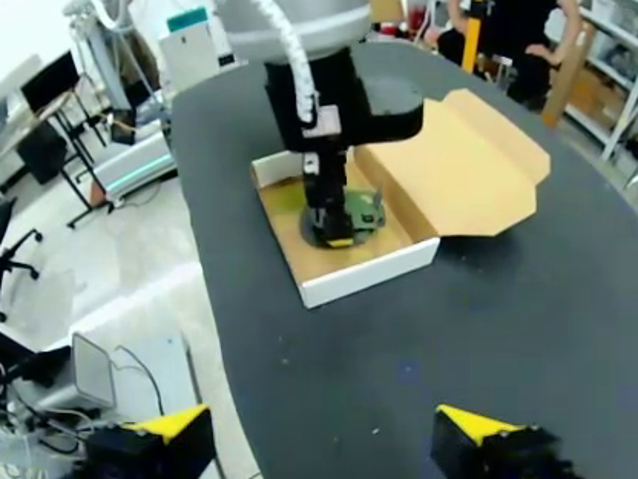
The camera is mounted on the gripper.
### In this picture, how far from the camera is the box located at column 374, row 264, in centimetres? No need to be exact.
The box located at column 374, row 264 sits about 29cm away.

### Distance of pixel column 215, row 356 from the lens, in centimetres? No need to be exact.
The depth is 102cm.

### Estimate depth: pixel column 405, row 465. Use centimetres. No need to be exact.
It's roughly 21cm from the lens.

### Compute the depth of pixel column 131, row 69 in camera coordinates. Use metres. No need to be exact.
Roughly 1.49m from the viewpoint.

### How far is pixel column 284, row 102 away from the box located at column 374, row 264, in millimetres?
That's roughly 161mm.

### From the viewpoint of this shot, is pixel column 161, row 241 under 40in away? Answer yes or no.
No.

